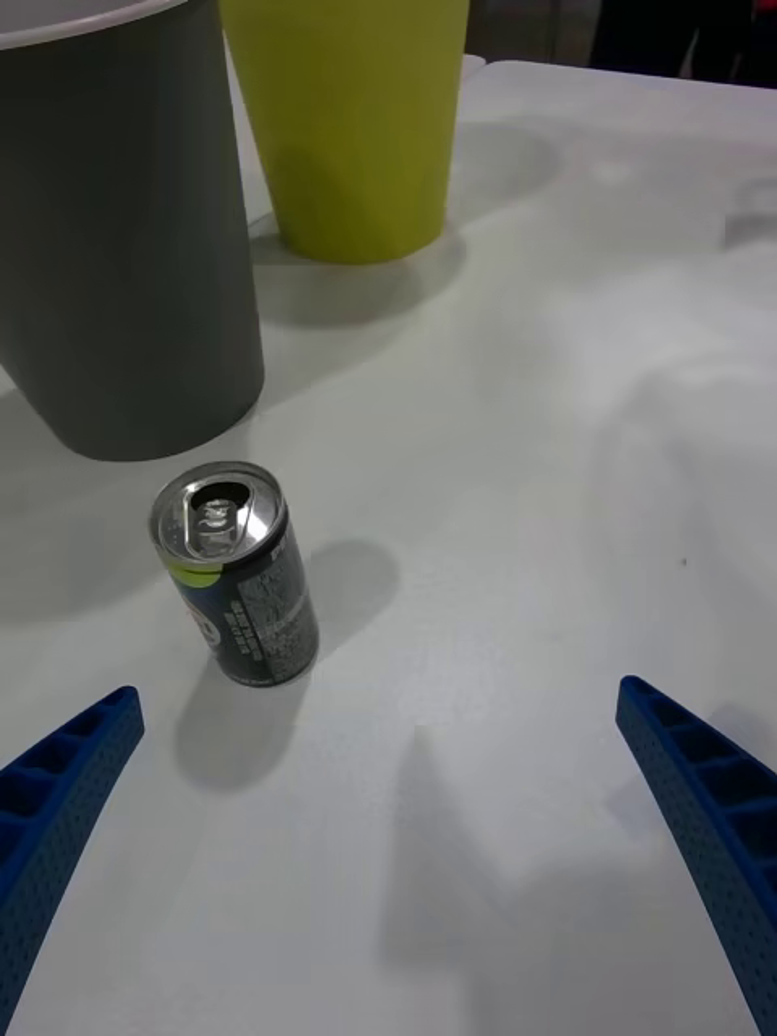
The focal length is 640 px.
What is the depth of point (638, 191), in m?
0.621
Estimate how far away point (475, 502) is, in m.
0.377
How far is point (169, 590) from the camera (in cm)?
34.8
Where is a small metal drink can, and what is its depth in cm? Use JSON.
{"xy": [233, 547], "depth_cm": 23.4}
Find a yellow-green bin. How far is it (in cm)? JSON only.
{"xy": [355, 131], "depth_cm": 46.5}
